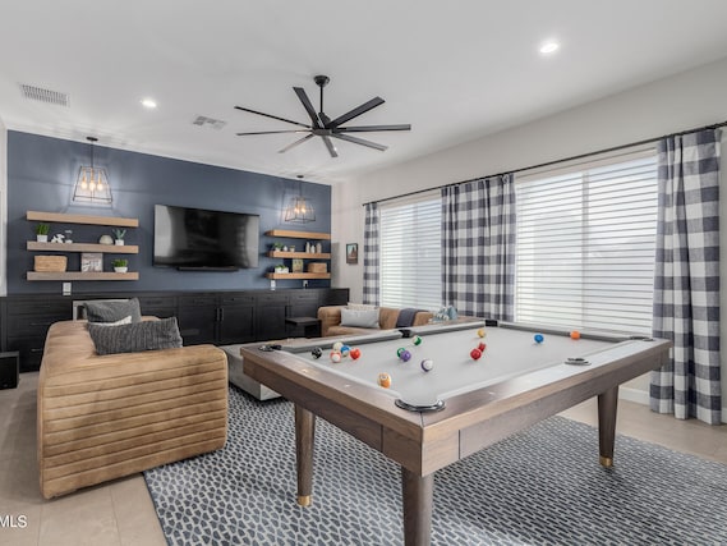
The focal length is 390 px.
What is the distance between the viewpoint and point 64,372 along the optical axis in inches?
75.3

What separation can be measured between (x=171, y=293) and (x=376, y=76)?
3.75 m

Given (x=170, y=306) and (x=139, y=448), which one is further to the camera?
(x=170, y=306)

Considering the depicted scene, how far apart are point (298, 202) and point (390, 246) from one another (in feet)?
5.26

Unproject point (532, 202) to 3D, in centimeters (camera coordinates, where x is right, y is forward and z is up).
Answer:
(187, 444, 78)

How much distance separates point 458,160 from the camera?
5143 millimetres

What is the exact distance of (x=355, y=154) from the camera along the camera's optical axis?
18.0 feet

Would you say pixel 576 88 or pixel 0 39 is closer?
pixel 0 39

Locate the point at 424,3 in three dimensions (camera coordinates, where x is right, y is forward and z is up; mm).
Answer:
(378, 2459, 1680)

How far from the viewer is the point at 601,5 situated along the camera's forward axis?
251 cm

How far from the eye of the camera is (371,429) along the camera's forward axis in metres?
1.20

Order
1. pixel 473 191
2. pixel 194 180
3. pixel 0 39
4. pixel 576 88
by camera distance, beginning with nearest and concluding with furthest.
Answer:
pixel 0 39, pixel 576 88, pixel 473 191, pixel 194 180

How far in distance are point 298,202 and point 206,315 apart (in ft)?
7.16

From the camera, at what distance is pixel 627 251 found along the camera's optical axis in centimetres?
371

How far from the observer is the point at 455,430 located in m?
1.12

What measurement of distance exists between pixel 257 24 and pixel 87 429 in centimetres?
267

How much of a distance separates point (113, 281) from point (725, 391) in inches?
254

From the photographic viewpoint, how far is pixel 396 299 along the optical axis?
242 inches

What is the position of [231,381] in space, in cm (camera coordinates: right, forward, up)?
(-129, 377, -106)

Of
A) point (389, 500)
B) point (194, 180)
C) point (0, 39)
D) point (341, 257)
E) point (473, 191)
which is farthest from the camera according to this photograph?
point (341, 257)

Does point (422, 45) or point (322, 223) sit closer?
point (422, 45)

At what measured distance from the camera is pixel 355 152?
5.41 m

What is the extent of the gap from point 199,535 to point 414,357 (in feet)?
4.17
